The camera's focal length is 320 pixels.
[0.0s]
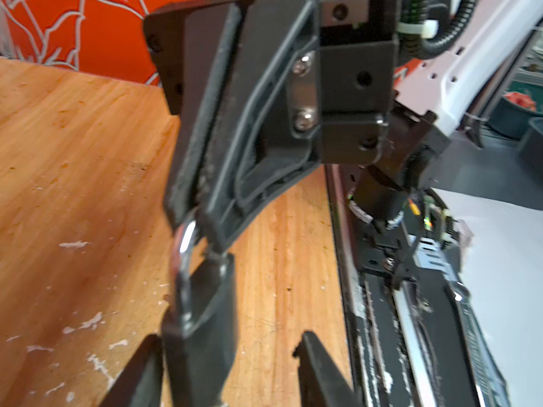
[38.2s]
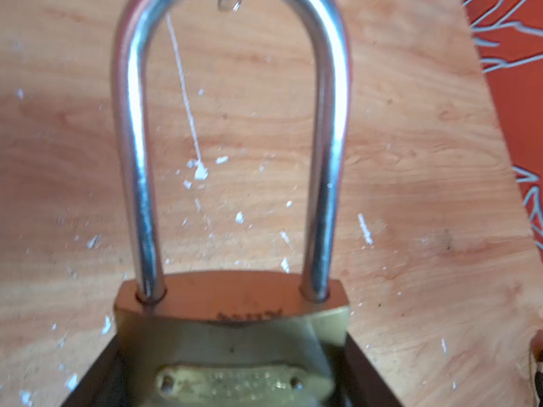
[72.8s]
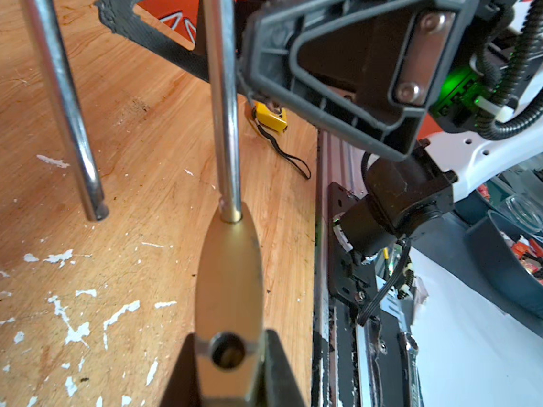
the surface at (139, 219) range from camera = 293mm
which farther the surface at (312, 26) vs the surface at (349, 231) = the surface at (349, 231)
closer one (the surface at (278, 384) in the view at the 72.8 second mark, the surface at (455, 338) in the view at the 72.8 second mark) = the surface at (278, 384) in the view at the 72.8 second mark
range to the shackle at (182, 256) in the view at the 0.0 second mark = 75mm
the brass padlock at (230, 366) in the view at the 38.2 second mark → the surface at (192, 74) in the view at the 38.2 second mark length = 211mm
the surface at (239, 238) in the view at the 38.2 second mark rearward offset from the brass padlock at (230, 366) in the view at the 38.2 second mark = 161mm
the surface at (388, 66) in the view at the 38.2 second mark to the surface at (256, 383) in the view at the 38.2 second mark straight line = 408mm
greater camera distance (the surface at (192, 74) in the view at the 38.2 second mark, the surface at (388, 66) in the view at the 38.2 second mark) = the surface at (388, 66) in the view at the 38.2 second mark
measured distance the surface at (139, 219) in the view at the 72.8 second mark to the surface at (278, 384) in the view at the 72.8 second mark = 256mm
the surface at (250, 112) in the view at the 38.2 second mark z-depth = 266mm
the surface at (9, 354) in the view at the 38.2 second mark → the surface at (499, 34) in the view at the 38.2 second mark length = 816mm
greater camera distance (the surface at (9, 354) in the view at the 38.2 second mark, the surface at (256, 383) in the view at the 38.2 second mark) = the surface at (9, 354) in the view at the 38.2 second mark
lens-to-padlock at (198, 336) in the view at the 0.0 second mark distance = 81mm
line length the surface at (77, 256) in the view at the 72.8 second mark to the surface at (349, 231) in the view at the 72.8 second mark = 319mm
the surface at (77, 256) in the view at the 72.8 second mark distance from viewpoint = 241mm
